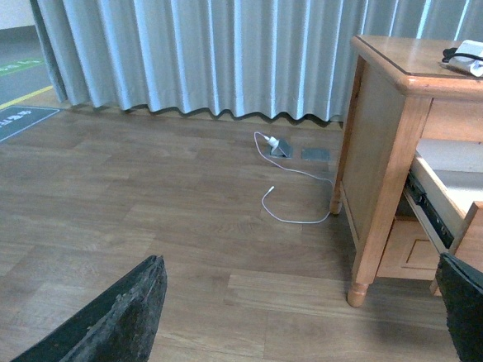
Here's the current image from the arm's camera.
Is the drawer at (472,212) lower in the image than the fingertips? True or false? false
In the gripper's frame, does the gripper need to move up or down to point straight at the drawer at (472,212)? down
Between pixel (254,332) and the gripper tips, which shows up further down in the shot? pixel (254,332)
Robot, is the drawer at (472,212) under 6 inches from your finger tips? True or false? false
